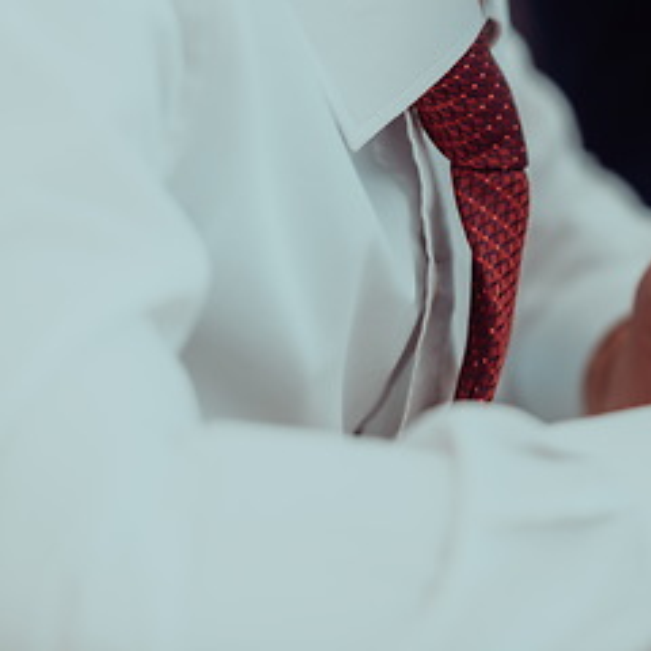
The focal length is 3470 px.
**What distance is the patterned tie at <484, 199> from the camera at?**
About 1.75m.

